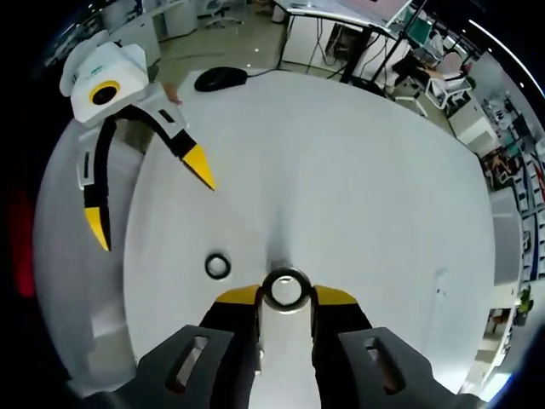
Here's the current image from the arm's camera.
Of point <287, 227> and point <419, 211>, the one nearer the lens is point <287, 227>.
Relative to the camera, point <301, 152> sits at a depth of 0.276 m.
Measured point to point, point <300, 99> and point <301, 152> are 0.134 m apart.
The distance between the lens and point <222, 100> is 0.290 m.
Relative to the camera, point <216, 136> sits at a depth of 0.267 m.
